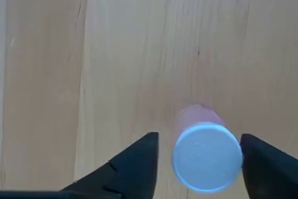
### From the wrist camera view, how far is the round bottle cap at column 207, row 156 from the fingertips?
about 15 mm

